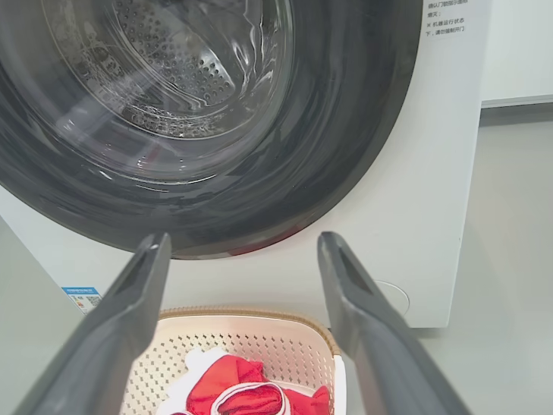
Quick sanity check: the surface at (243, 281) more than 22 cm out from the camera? Yes.
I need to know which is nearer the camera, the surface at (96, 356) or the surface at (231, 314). The surface at (96, 356).
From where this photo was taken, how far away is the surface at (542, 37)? Roughly 85.2 cm.
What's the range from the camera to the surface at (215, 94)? Roughly 42.0 cm.
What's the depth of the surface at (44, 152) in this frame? Roughly 43.0 cm.
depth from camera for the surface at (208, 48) Roughly 40.0 cm.
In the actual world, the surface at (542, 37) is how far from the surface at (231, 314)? Roughly 89.9 cm.
